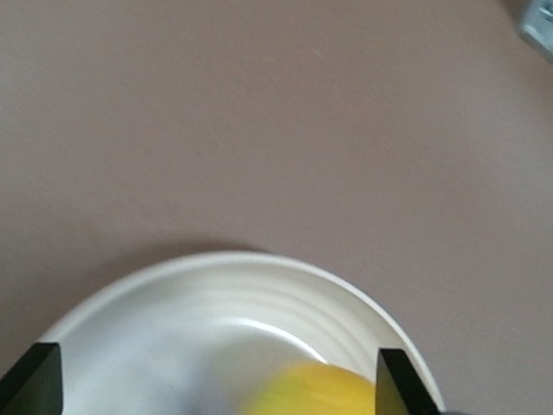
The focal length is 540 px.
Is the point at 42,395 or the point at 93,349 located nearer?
the point at 42,395

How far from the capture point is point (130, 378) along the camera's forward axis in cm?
21.3

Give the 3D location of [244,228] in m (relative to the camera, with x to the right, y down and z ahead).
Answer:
(-0.014, 0.009, 0.242)

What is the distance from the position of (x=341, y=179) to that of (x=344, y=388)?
0.101 meters

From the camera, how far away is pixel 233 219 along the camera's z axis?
0.241 m

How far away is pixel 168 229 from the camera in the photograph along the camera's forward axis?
0.756ft

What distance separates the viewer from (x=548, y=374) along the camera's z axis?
295mm

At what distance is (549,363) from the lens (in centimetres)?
29.5

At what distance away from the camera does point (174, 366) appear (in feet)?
0.720

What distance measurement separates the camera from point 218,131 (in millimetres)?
240

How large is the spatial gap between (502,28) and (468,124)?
6.4cm

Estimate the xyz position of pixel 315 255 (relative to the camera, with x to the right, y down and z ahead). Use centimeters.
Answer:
(1.8, 2.2, 25.3)

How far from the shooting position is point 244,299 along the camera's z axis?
226mm

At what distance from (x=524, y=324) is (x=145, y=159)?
215 mm

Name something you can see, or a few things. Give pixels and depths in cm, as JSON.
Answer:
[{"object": "plate", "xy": [153, 324], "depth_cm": 21.4}]

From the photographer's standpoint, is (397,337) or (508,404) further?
(508,404)

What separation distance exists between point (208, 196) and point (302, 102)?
0.065 m

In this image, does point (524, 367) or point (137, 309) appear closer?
point (137, 309)
